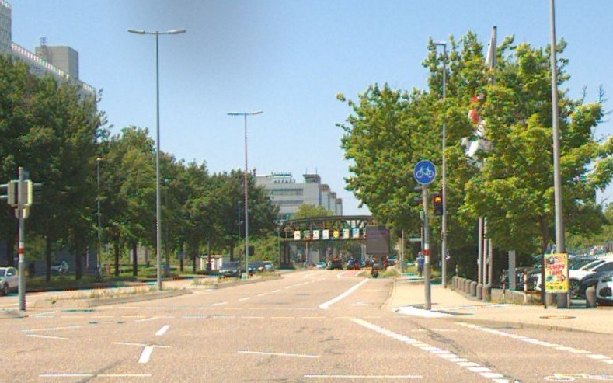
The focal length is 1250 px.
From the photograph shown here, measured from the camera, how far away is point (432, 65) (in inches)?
2579

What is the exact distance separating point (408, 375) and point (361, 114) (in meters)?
51.6

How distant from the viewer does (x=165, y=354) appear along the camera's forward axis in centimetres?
1814

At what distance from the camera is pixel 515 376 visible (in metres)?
14.4

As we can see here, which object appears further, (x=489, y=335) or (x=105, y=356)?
(x=489, y=335)

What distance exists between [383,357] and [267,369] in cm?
213

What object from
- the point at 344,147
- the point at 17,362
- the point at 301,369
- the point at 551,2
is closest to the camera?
the point at 301,369

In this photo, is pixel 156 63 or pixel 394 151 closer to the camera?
pixel 156 63

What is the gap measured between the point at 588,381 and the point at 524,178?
1876cm

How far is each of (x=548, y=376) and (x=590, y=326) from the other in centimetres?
996

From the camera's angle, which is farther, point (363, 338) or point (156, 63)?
point (156, 63)

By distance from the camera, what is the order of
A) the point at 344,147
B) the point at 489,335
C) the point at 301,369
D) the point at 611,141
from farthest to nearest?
1. the point at 344,147
2. the point at 611,141
3. the point at 489,335
4. the point at 301,369

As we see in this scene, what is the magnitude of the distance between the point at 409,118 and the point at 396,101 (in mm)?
1458

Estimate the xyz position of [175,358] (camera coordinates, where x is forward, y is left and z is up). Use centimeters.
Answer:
(1742, 179, -220)

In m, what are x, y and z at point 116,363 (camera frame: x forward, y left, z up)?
(16.66, 2.47, -2.15)

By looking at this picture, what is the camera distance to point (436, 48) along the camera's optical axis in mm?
66045

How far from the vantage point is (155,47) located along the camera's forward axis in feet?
171

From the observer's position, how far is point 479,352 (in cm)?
1782

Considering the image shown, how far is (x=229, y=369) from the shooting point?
51.5 ft

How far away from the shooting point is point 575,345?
19096mm

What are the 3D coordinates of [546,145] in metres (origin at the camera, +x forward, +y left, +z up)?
(34.06, -6.59, 1.21)

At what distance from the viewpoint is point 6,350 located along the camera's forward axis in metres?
19.4

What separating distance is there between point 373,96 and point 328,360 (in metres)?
50.0
